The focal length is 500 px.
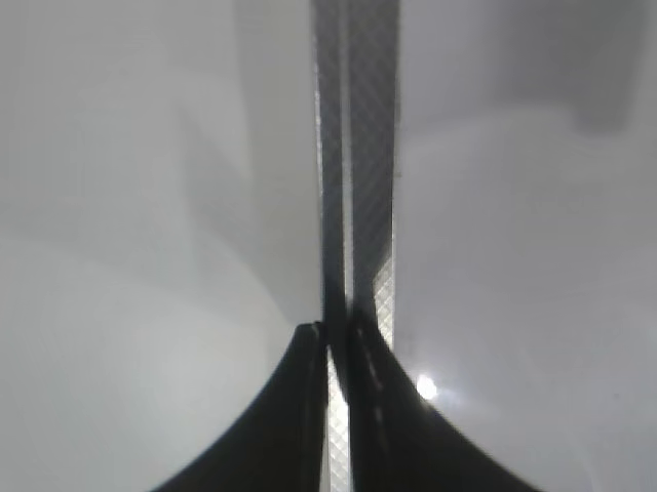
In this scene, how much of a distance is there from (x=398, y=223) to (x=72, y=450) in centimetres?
12.6

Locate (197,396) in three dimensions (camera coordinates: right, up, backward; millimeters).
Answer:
(-40, -50, -153)

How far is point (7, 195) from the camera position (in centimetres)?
12.9

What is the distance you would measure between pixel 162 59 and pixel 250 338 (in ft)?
0.256

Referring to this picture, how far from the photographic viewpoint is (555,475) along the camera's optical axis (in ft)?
0.547

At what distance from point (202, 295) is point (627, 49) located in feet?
0.400

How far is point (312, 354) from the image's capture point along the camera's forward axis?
0.327ft

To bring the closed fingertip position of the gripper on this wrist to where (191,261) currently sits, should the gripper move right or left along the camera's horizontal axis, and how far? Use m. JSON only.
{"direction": "left", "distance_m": 0.040}

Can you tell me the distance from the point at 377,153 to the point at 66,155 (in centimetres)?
7.6

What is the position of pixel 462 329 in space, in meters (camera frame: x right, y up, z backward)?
(0.038, -0.029, -0.145)

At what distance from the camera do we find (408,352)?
14.8 centimetres

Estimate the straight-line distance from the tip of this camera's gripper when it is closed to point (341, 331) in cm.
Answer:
1.2

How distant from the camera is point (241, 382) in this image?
152 mm

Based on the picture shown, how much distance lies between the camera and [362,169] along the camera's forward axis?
4.78 inches

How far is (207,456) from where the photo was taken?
2.72 inches

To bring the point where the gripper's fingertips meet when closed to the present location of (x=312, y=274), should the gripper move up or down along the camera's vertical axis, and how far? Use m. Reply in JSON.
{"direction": "up", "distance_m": 0.023}

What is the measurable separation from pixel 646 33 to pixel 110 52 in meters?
0.122

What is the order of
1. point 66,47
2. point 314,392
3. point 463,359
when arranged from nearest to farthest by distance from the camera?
point 314,392
point 66,47
point 463,359

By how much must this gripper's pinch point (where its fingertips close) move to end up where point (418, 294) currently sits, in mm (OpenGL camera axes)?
(22, 17, -21)

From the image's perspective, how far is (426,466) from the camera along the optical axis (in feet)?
0.216

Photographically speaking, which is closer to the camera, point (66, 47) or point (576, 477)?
point (66, 47)

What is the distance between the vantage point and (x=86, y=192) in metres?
0.129

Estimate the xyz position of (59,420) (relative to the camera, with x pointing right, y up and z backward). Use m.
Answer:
(-0.083, -0.059, -0.156)

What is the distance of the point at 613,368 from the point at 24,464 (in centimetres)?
18.6

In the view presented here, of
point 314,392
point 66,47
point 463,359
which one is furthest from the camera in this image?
point 463,359

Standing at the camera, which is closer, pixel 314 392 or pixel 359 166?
pixel 314 392

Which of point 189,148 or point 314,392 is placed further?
point 189,148
